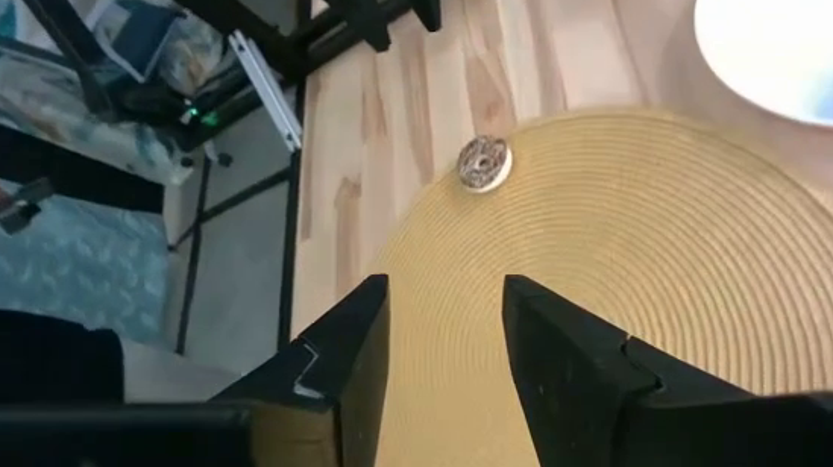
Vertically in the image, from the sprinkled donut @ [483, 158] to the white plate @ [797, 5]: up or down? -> Up.
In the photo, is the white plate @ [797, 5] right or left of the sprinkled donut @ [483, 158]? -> Right.
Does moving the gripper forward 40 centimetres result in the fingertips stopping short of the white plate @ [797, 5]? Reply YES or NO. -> NO.
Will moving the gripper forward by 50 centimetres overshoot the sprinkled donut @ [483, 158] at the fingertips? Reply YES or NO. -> YES.
